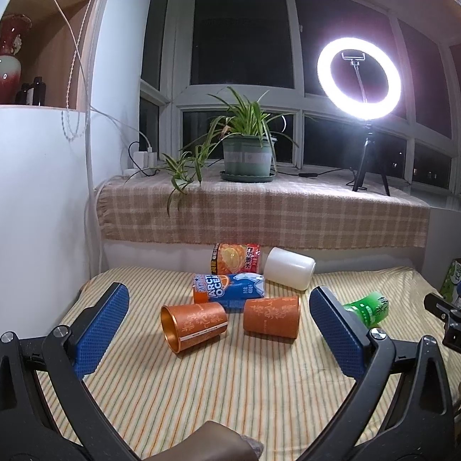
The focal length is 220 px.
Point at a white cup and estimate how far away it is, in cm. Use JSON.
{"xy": [290, 268], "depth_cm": 40.8}
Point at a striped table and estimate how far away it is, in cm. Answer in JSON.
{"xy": [180, 397], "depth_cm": 20.4}
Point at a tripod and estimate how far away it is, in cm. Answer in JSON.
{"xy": [360, 78], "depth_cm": 41.1}
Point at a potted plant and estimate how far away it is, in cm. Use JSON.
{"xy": [246, 156], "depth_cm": 51.6}
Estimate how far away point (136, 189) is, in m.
0.47
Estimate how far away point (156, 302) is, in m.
0.39
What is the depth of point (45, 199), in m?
0.33
